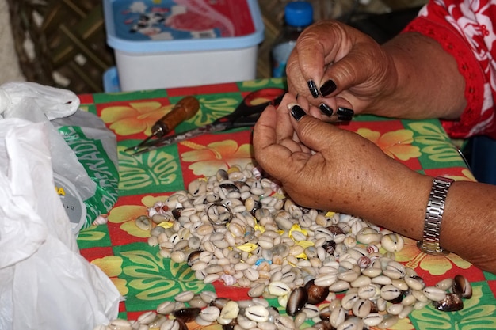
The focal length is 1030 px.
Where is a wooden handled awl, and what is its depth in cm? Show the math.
Pixel: (171, 120)
Opposite edges: (126, 150), (197, 100)
Apparent size = √((197 - 126)² + (150 - 100)²) = 87 px
Physical size ≈ 8.9 cm
Depth = focal length · physical size / apparent size = 1030 · 8.9 / 87 = 105.4 cm
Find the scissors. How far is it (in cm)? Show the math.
Pixel: (230, 119)
Opposite edges: (135, 154), (285, 91)
Apparent size = √((285 - 135)² + (154 - 91)²) = 163 px
Physical size ≈ 16.7 cm
Depth = focal length · physical size / apparent size = 1030 · 16.7 / 163 = 105.5 cm
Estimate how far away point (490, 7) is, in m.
1.059
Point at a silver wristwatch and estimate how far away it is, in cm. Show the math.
Pixel: (435, 217)
Opposite edges: (429, 253), (440, 176)
Apparent size = √((440 - 429)² + (253 - 176)²) = 78 px
Physical size ≈ 6.7 cm
Depth = focal length · physical size / apparent size = 1030 · 6.7 / 78 = 88.5 cm
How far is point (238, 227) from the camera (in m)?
0.904
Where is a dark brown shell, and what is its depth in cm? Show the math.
Pixel: (449, 303)
Opposite edges: (434, 305), (463, 301)
Apparent size = √((463 - 434)² + (305 - 301)²) = 29 px
Physical size ≈ 2.4 cm
Depth = focal length · physical size / apparent size = 1030 · 2.4 / 29 = 85.2 cm
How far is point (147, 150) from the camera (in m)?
1.015
